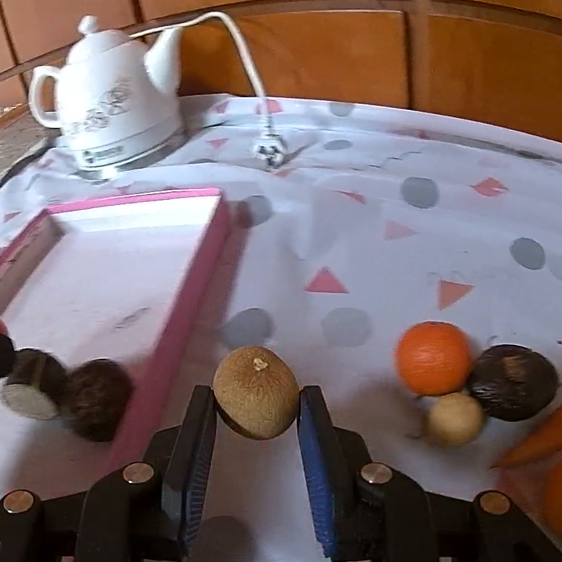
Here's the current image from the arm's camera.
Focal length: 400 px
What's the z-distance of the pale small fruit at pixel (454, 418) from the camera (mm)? Around 151 mm
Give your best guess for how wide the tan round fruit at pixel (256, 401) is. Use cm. Around 2.8 cm
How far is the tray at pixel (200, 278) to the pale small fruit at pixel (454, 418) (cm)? Around 16.3 cm
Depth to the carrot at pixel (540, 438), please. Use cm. Around 14.1 cm
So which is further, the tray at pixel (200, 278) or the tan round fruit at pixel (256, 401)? The tray
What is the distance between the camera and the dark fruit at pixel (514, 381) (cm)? Around 15.2 cm
